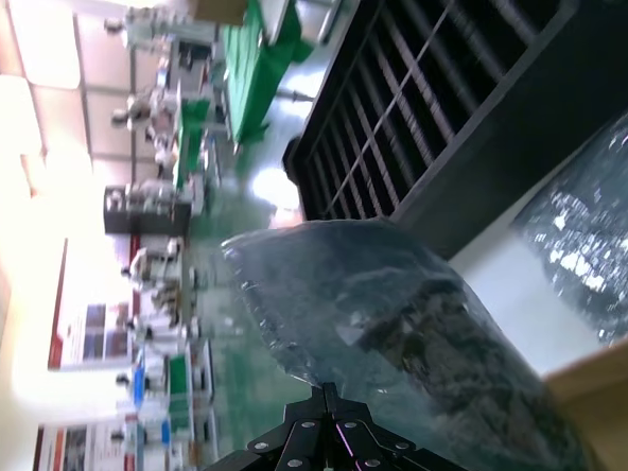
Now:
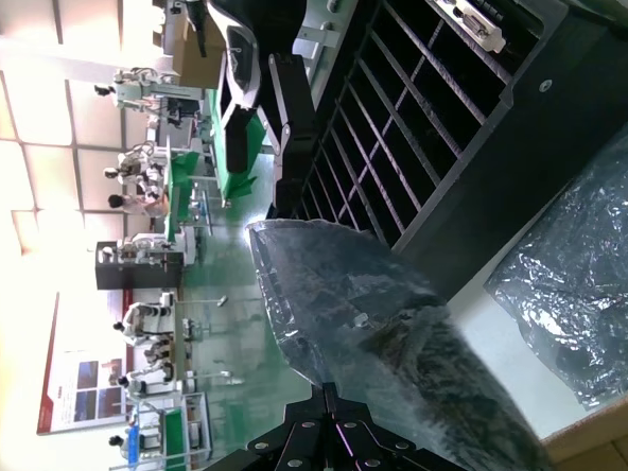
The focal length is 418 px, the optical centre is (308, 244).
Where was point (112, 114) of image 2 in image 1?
[122, 55]
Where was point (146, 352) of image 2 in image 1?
[153, 298]
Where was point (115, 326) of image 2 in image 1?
[122, 271]
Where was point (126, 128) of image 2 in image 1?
[136, 71]
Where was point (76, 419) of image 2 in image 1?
[85, 358]
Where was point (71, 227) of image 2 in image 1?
[80, 173]
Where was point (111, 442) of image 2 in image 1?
[118, 380]
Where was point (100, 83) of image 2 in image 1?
[110, 17]
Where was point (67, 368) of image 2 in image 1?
[76, 309]
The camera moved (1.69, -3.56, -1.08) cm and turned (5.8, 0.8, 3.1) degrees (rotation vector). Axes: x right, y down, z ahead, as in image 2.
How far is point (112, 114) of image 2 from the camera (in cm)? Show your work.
Same point in image 1: (122, 55)
Lens distortion: small
With the camera's turn undone = (122, 55) rotated by (-5.8, -0.8, -3.1) degrees = (114, 113)
Parallax in x = 114 - 112 = 2 px, too small to triangulate
Depth by eye ~ 698.7 cm
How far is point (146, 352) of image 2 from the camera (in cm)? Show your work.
Same point in image 1: (153, 298)
Lens distortion: small
With the camera's turn undone = (153, 298) rotated by (-5.8, -0.8, -3.1) degrees = (148, 351)
Parallax in x = 148 - 146 = 2 px, too small to triangulate
Depth by eye ~ 487.1 cm
